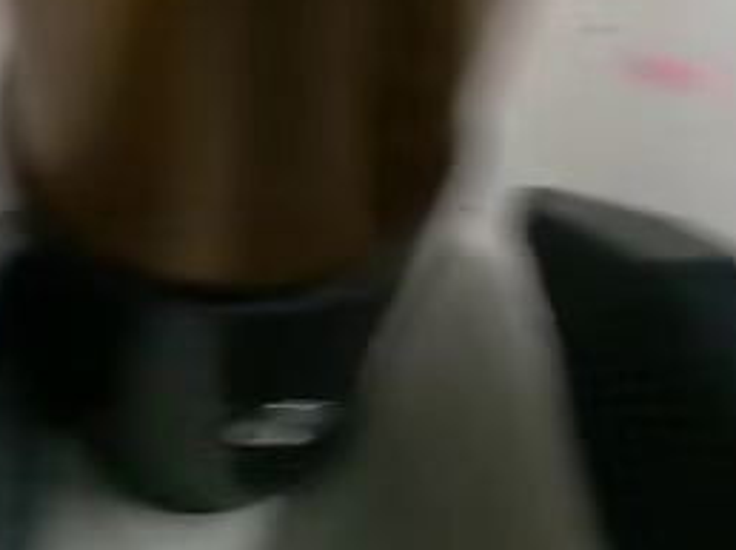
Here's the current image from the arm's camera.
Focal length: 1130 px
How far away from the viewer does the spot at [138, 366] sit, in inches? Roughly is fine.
3 in
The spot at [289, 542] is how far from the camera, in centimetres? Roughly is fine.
9 cm
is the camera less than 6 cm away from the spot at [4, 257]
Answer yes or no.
no
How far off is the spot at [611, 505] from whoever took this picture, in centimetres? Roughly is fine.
8 cm
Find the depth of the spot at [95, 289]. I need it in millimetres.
74 mm
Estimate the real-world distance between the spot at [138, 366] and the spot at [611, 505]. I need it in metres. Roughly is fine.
0.03 m
